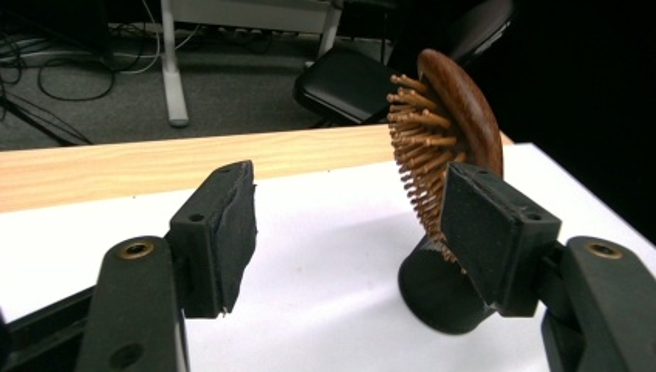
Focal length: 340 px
viewer distance to point <242, 81>:
1710 millimeters
point <491, 146> distance from viewpoint:
136 millimeters
cup in frame:
yes
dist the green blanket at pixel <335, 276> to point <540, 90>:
not visible
